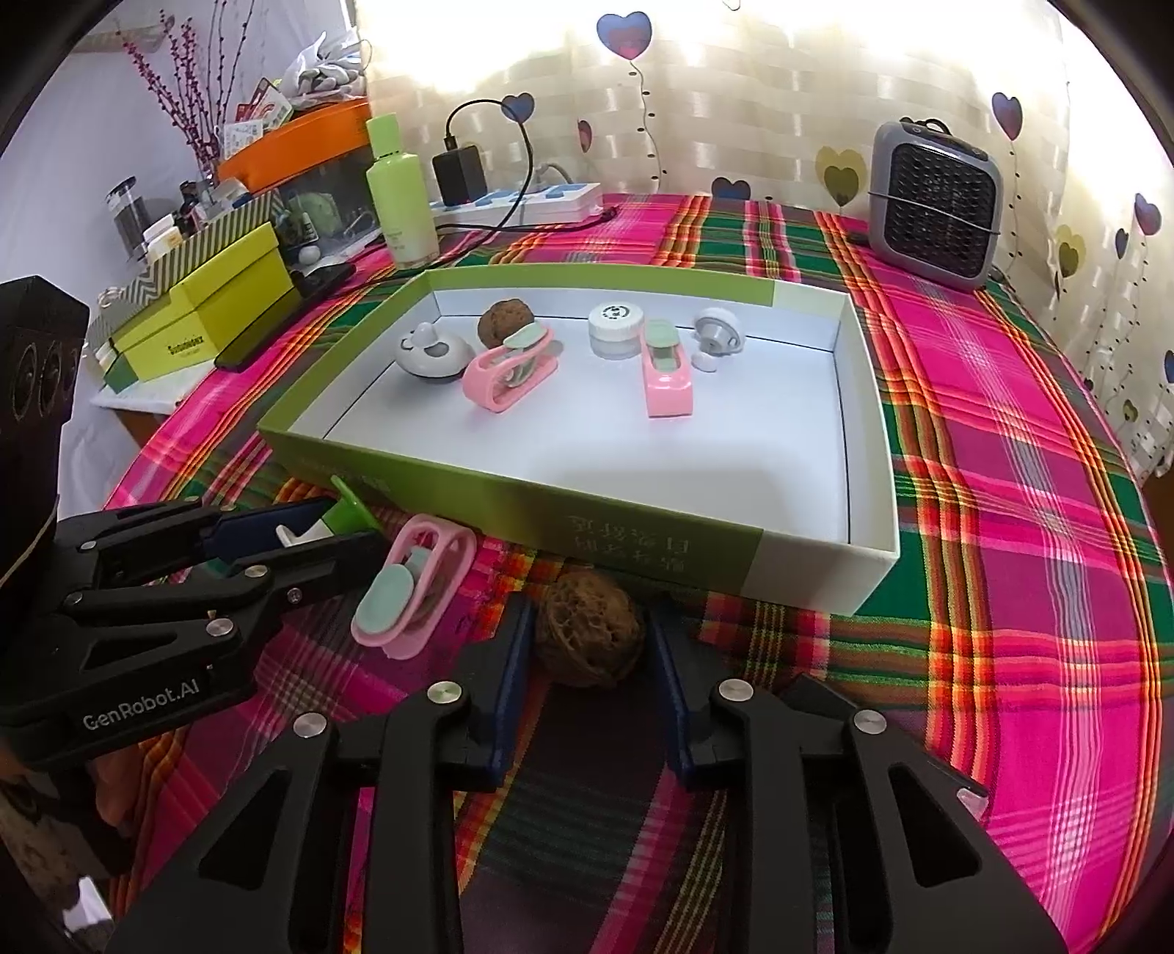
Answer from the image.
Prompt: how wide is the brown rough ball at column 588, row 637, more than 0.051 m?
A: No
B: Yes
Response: A

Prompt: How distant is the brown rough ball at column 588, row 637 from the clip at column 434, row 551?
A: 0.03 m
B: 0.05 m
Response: B

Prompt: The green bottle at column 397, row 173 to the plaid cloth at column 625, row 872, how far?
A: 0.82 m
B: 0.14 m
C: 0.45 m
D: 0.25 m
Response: C

